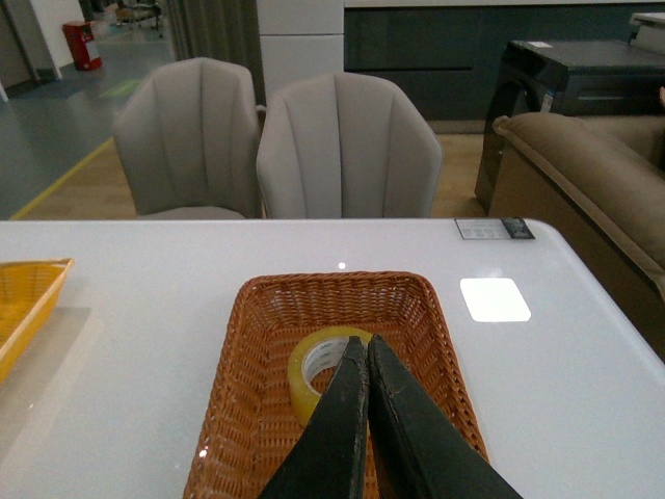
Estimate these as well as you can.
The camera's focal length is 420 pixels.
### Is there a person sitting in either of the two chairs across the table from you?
No, both of those chairs are empty.

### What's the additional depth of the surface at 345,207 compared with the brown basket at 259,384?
0.70 m, approximately.

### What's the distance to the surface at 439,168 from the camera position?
Estimated at 1.01 m.

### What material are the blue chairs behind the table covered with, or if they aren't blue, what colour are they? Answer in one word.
Grey.

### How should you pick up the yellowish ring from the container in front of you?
Grip its rim gently from above.

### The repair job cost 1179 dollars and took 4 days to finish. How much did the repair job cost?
1179 dollars

